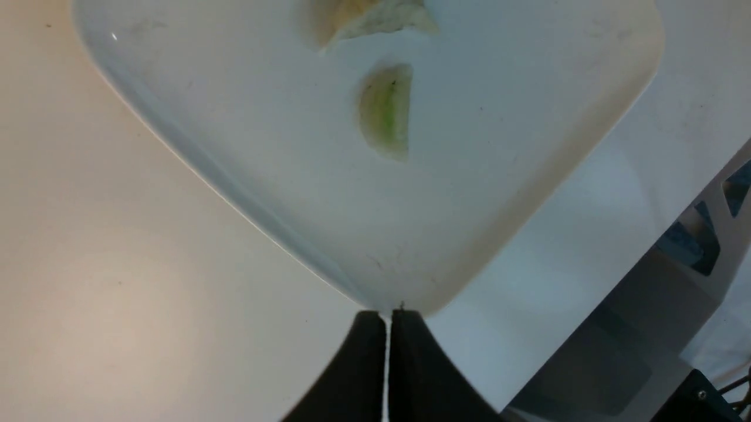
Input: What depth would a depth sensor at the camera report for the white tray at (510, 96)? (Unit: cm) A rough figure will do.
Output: roughly 30 centimeters
